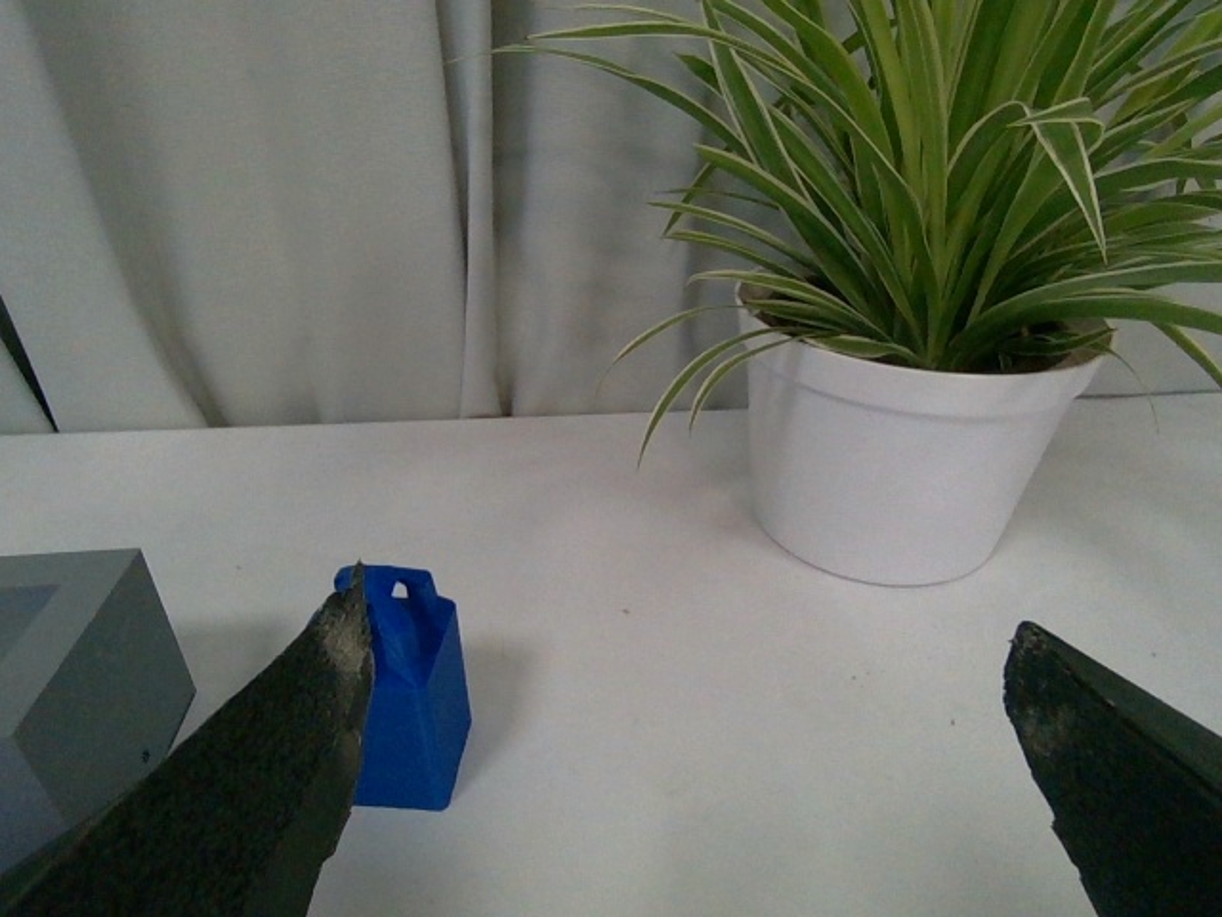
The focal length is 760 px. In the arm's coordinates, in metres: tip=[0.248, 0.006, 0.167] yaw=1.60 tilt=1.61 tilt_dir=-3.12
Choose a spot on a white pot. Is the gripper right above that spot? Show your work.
White pot: pixel (898, 449)
Going straight down, the gripper lands: below the image
Offset right in the image ≈ 0.123 m
Offset up in the image ≈ 0.233 m
Image right, in the arm's axes = (cos(yaw), sin(yaw)) = (cos(1.60), sin(1.60)) = (-0.029, 1.000)
Image up, in the arm's axes = (-sin(yaw), cos(yaw)) = (-1.000, -0.029)
Move = offset right × image right + offset up × image up = 0.123 × (-0.029, 1.000) + 0.233 × (-1.000, -0.029) = (-0.237, 0.116) m
Target = tip + move = (0.248, 0.006) + (-0.237, 0.116) = (0.011, 0.122) m
Distance to move = √((-0.237)² + 0.116²) = 0.264 m
Lined up (within 0.02 m)? 0.264 ≥ 0.02, so no
